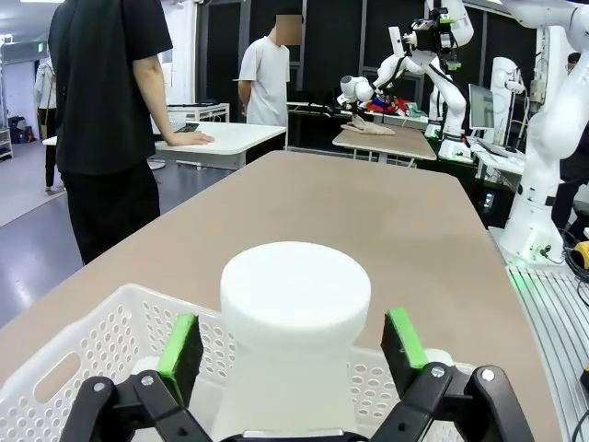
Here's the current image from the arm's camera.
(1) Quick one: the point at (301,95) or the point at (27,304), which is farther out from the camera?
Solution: the point at (301,95)
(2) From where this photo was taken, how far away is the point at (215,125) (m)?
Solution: about 1.54m
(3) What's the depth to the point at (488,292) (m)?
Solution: about 0.40m
